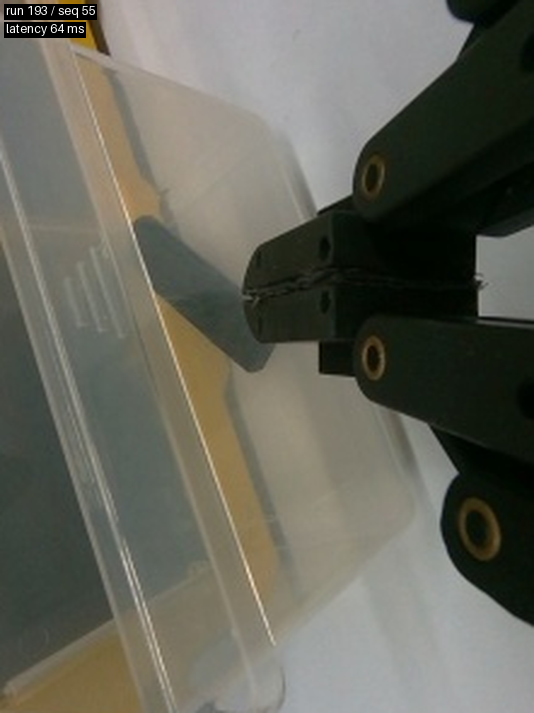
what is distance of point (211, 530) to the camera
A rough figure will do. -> around 9 centimeters
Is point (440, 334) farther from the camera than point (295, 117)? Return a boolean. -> false
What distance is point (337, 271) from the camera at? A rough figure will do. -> around 8 centimeters
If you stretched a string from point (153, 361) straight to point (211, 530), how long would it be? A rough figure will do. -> around 3 centimeters
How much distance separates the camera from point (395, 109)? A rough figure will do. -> around 14 centimeters
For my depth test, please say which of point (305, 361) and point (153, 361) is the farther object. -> point (305, 361)
